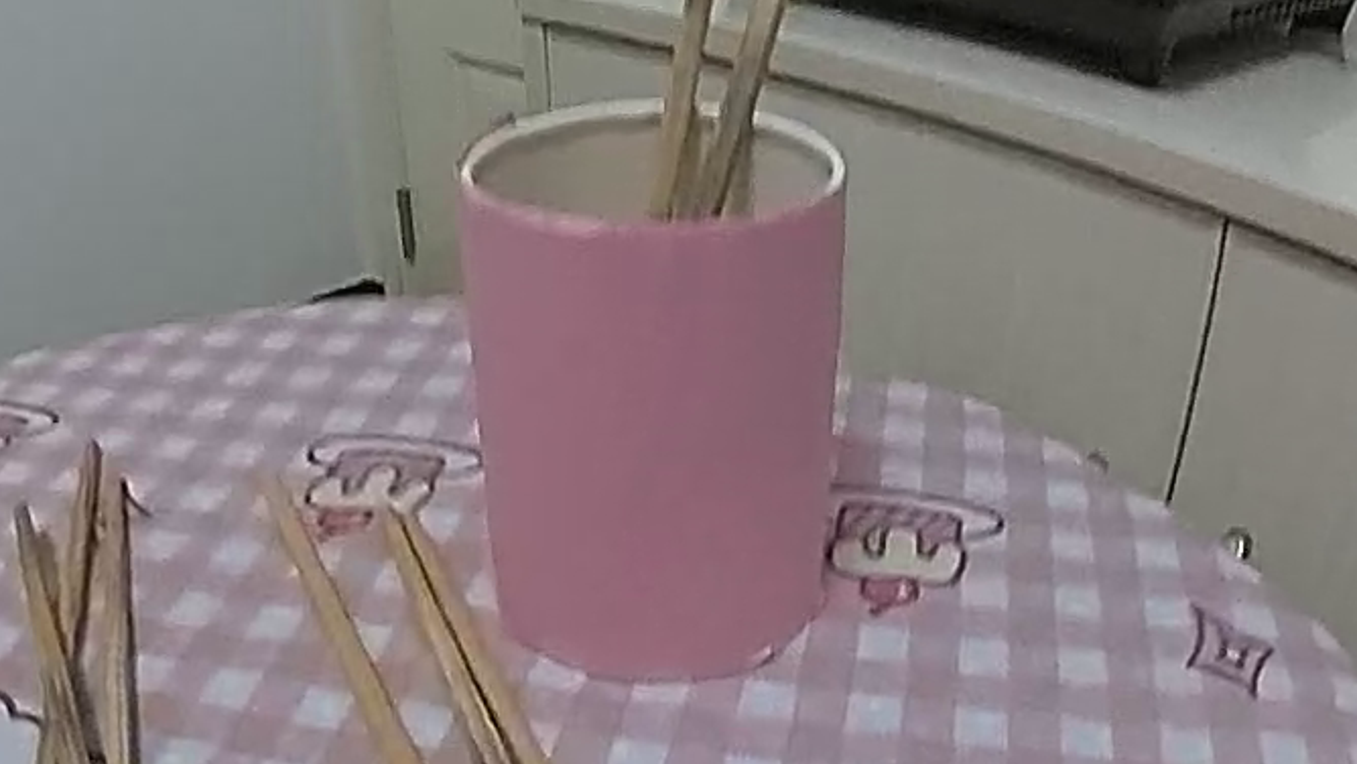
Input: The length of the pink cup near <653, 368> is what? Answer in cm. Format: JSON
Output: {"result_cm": 13.2}
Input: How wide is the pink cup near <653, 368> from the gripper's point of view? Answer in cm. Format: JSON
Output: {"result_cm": 7.4}
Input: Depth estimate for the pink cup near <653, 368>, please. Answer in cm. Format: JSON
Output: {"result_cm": 23.4}
